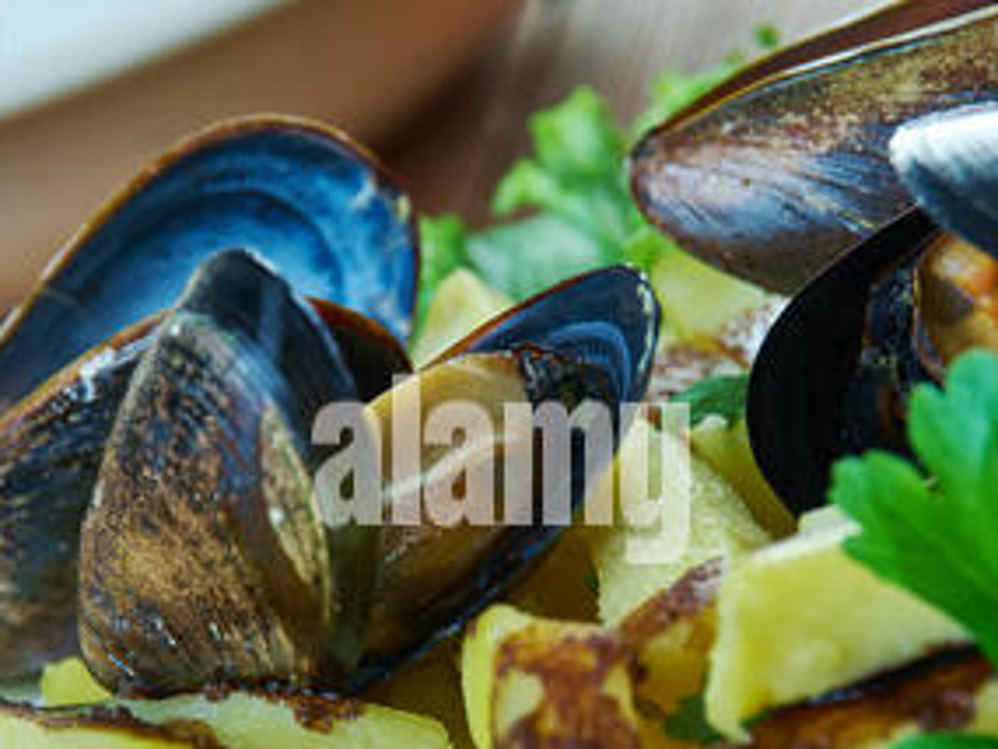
- more distant of the black mussel shell located at (x=159, y=257) / the parsley sprig located at (x=569, y=194): The parsley sprig.
- the open mussel shell located at (x=29, y=519) depth (from camera): 20.0 centimeters.
